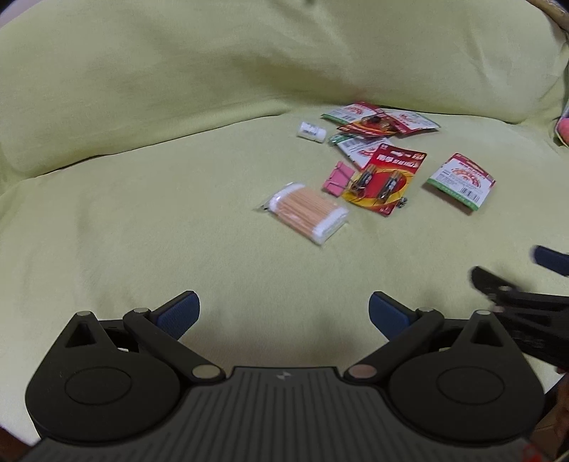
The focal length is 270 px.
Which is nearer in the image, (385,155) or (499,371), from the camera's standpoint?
(499,371)

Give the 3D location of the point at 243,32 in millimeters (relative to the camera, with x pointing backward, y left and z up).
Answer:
(-351, 75, 336)

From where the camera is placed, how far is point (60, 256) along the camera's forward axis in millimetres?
238

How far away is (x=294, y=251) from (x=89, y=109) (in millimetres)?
419

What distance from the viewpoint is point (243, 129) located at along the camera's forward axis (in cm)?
42.5

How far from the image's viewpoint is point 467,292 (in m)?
0.220

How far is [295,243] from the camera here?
0.876ft

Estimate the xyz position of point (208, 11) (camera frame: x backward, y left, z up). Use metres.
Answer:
(-0.315, 0.132, 0.368)

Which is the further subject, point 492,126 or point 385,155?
point 492,126

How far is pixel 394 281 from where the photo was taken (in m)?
0.237

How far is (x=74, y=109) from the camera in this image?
12.31 inches

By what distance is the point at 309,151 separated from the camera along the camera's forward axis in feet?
1.254

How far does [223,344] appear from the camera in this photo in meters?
0.199

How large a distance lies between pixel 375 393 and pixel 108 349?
0.241 feet

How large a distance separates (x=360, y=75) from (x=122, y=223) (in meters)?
0.473

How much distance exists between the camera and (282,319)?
21.5 centimetres

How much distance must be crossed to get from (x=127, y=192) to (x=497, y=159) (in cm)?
60.8

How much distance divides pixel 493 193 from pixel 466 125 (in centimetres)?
23.8

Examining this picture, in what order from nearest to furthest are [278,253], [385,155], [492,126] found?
[278,253] < [385,155] < [492,126]

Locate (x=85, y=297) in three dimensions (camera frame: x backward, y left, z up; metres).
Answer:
(-0.207, 0.203, -0.063)

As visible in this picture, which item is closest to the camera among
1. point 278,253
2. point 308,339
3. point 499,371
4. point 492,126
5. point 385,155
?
point 499,371

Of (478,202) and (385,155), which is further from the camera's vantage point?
(385,155)

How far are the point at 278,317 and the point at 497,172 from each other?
16.36 inches
